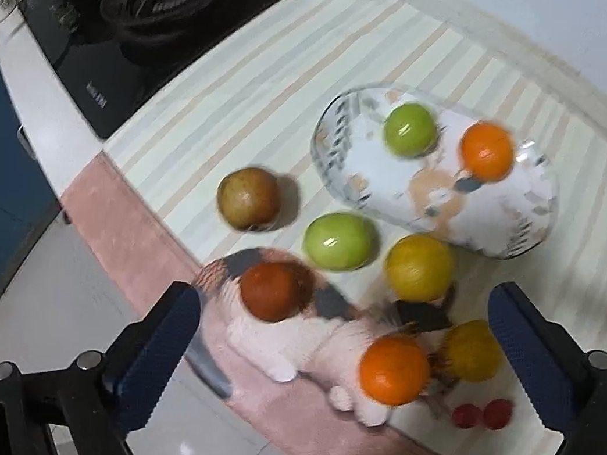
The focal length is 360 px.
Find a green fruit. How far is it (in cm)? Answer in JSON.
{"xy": [409, 125], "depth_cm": 35.3}
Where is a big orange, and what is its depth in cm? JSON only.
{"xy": [392, 366], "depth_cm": 26.3}
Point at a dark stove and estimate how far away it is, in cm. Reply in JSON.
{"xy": [111, 59], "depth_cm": 45.0}
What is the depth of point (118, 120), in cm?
40.4
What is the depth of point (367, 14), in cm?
50.1
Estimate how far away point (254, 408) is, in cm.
28.2
